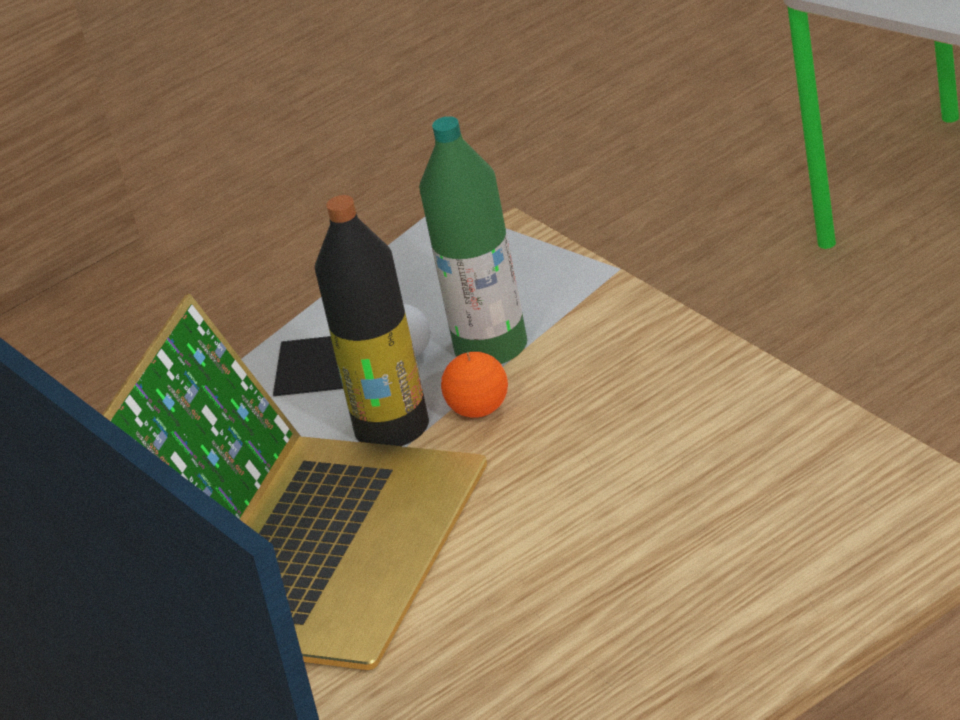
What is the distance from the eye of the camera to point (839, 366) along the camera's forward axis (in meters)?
4.743

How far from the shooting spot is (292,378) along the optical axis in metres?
3.821

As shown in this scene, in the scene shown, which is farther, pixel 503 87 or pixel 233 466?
pixel 503 87

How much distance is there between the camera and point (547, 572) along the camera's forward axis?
11.367ft

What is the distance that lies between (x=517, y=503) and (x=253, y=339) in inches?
60.82

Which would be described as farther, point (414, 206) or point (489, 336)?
point (414, 206)

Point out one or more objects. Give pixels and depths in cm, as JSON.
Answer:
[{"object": "tile", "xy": [306, 367], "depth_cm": 383.4}]

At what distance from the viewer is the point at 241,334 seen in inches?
199.42

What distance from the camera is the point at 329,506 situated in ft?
11.804

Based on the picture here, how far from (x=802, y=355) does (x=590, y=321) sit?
40.21 inches

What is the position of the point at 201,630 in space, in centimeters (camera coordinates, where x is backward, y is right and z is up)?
(-289.8, -25.0, -24.2)

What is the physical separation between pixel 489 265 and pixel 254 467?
356mm

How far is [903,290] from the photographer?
4.867m

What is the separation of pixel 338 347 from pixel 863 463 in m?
0.598

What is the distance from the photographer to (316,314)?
3925 mm

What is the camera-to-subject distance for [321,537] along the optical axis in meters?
3.558

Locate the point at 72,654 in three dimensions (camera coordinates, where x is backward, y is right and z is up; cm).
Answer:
(-326.1, -41.1, -29.7)

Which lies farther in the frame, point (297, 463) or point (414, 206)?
point (414, 206)
